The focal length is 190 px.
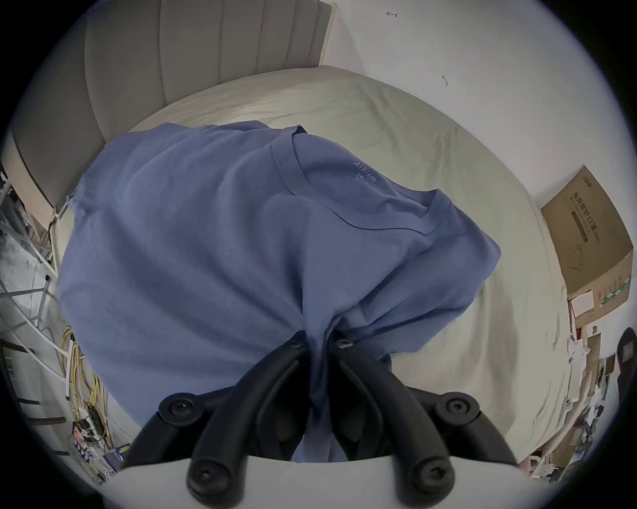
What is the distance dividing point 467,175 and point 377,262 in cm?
34.1

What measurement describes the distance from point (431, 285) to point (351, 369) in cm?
9.5

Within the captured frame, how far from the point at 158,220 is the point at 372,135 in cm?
29.2

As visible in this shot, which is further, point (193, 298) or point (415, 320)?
point (415, 320)

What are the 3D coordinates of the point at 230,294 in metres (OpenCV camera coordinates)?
(-0.055, 0.025, 0.108)

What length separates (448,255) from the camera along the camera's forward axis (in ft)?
0.446

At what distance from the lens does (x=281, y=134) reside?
0.507ft

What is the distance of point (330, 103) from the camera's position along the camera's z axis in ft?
0.926

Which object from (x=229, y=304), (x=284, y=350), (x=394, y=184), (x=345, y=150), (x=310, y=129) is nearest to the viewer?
(x=284, y=350)

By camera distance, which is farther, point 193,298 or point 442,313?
point 442,313

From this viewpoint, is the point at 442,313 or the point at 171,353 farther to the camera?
the point at 442,313

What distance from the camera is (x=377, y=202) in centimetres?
14.9

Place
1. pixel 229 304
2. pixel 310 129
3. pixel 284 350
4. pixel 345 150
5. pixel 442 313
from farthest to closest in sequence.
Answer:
pixel 310 129 → pixel 345 150 → pixel 442 313 → pixel 229 304 → pixel 284 350

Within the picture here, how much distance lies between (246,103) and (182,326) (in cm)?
34.0

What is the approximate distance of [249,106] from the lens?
9.24 inches

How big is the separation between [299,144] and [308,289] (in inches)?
5.00

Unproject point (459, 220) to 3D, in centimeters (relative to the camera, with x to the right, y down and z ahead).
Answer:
(14.3, -3.6, 15.5)

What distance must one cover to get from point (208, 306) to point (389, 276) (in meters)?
0.123

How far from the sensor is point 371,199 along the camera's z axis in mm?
149

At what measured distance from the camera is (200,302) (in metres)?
0.102

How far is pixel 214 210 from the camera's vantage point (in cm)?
12.5

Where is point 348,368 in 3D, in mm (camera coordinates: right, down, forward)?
(13, 48, 69)

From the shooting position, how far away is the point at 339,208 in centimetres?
14.3
